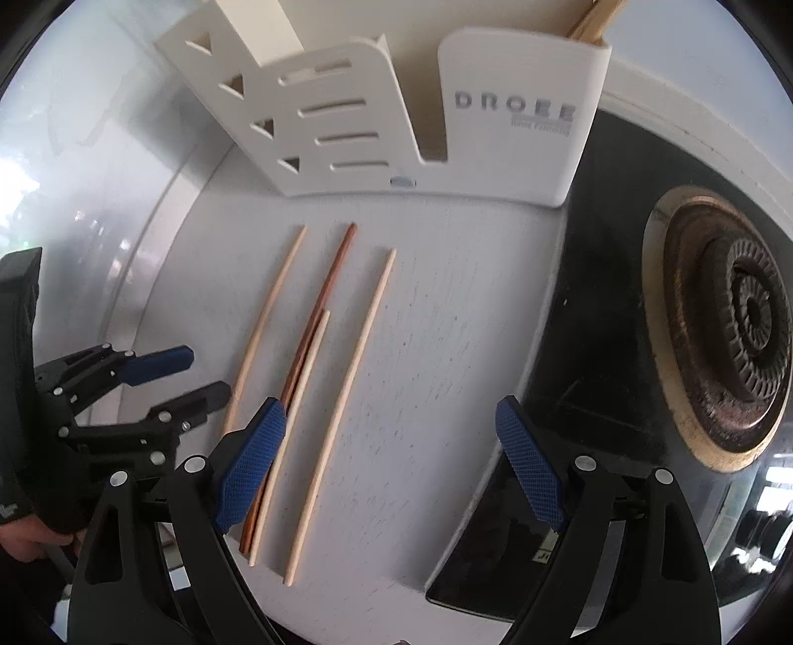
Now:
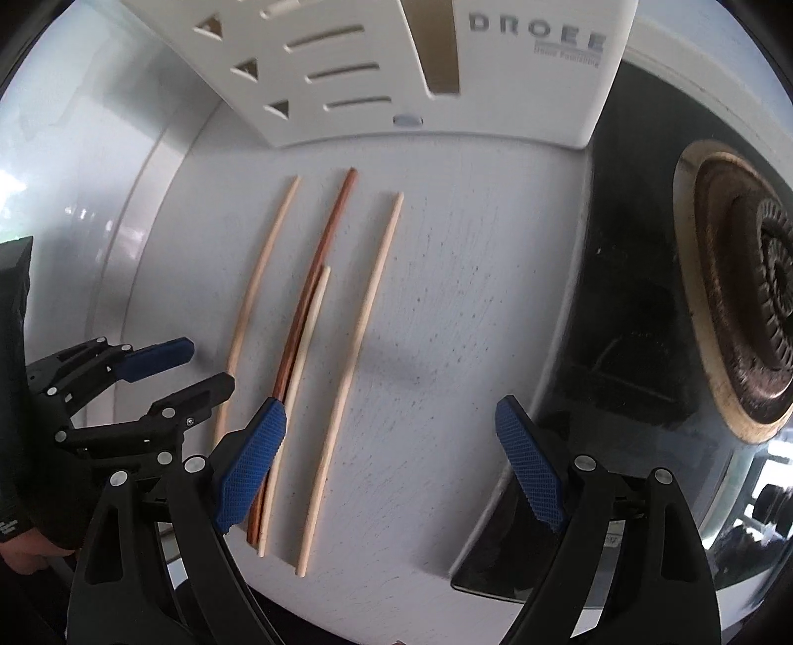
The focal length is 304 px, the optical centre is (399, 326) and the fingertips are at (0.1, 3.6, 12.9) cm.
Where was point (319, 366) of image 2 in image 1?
[316, 396]
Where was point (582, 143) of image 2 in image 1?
[558, 202]
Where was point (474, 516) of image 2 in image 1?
[447, 534]
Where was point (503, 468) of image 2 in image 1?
[474, 491]
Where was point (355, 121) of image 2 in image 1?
[357, 180]
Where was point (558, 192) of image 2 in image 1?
[532, 249]
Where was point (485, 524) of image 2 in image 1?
[457, 542]
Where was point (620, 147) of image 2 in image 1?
[594, 203]
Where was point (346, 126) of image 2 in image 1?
[349, 183]
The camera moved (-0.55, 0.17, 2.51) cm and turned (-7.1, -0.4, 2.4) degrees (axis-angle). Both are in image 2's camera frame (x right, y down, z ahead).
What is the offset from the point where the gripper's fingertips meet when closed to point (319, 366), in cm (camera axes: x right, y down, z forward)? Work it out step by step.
Same point in image 1: (316, 396)
Lens distortion: small
Without the rotation = (316, 396) rotated by (7.1, 0.4, -2.4) degrees = (322, 360)
Parallax in y = 360 − 366 = -6 px, too small to triangulate
Depth ≈ 15.8 cm
Right of the camera ≈ -4.3 cm
Down from the camera ≈ 2.2 cm
From the fingertips = (right, down, depth) − fingertips = (-4.3, 2.2, 15.8) − (0.1, 3.6, 12.9) = (-4.4, -1.4, 2.9) cm
If I closed now, would that point be between the fingertips? no
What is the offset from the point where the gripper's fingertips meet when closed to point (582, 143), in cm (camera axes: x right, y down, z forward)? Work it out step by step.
Same point in image 1: (558, 202)
Lens distortion: too large to triangulate
Depth ≈ 12.5 cm
Right of the camera ≈ 10.4 cm
Down from the camera ≈ -10.4 cm
From the fingertips = (right, down, depth) − fingertips = (10.4, -10.4, 12.5) − (0.1, 3.6, 12.9) = (10.3, -14.0, -0.4) cm
If I closed now, would that point be between the fingertips? no
